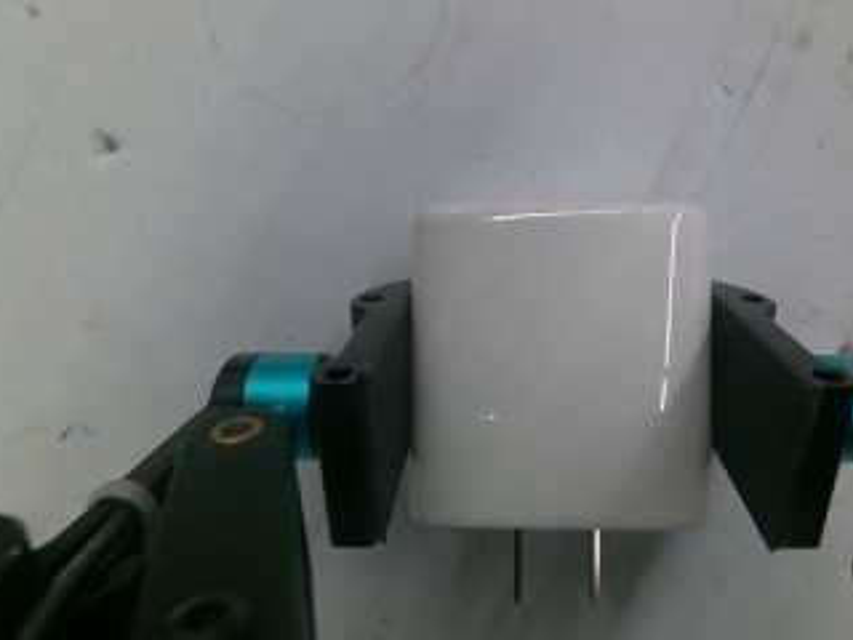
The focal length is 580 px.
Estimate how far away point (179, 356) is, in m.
0.112
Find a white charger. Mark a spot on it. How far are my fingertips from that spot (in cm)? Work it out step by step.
Where the fingertips would meet: at (553, 358), depth ≈ 11.4 cm
White charger: at (561, 364), depth ≈ 8.0 cm
Ahead = object depth - fingertip depth = 8.0 - 11.4 = -3.4 cm
Right of the fingertips ≈ -0.2 cm
Down from the fingertips ≈ -0.1 cm
Straight-line distance = sqrt(ahead^2 + right^2 + down^2) = sqrt((-3.4)^2 + (-0.2)^2 + (-0.1)^2) = 3.4 cm
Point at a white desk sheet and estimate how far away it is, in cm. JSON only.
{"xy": [137, 161], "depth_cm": 11.5}
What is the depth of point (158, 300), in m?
0.113
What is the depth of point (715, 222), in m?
0.111
